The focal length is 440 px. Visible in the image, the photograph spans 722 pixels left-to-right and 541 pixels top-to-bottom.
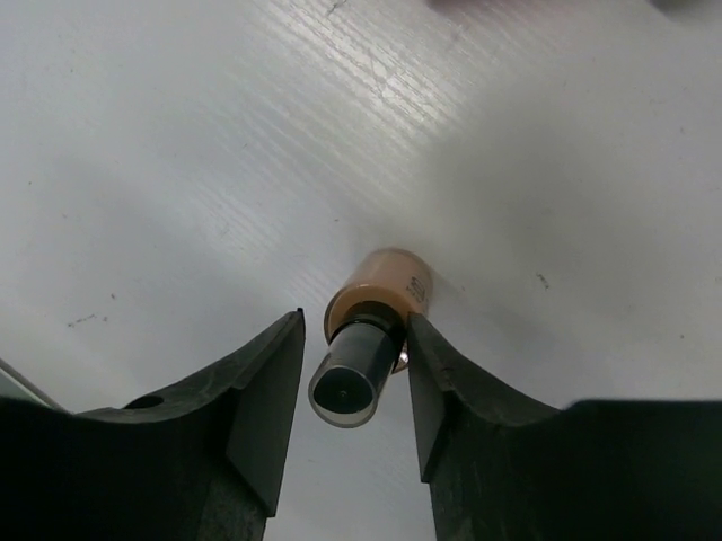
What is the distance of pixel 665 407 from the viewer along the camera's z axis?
0.034 meters

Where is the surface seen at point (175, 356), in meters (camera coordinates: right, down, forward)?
(-0.105, 0.048, 0.236)

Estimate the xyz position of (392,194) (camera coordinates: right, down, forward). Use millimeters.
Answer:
(9, -32, 192)

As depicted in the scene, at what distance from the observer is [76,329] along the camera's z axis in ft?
0.800

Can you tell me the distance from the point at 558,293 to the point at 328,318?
10.1 centimetres

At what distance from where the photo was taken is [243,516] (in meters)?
0.081

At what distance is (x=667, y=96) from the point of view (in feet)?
0.535

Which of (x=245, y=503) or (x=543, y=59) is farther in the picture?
(x=543, y=59)

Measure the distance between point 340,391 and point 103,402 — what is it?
0.680 ft

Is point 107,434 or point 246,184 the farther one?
point 246,184

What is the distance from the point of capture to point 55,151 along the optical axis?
0.217 meters

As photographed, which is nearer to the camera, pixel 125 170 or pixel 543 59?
pixel 543 59

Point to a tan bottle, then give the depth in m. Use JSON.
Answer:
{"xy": [389, 284], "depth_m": 0.155}

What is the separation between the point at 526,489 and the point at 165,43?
0.219m

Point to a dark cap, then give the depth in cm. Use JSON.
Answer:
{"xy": [348, 383], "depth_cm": 11.6}

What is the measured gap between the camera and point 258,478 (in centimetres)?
8.9

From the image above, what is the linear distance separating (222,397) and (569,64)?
16.8 centimetres

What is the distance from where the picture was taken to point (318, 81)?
7.28 inches

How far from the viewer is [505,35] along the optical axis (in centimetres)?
16.8
